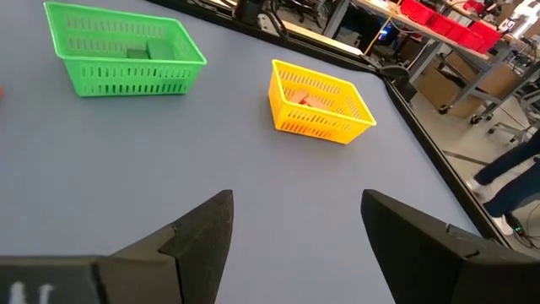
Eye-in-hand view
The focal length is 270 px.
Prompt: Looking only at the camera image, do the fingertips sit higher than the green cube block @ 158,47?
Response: no

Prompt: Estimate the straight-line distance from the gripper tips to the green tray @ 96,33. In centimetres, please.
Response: approx. 37 cm

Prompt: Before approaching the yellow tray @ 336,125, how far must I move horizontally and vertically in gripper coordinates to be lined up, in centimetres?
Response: right 8 cm, down 4 cm

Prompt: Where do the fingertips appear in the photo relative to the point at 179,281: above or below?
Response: above

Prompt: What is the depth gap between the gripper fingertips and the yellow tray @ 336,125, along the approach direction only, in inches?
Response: approx. 11 in

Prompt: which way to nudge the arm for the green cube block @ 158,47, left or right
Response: left

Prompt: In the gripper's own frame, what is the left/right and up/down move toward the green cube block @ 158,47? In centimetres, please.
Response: left 16 cm, up 6 cm

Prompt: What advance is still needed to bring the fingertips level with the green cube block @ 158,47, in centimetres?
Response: approx. 30 cm

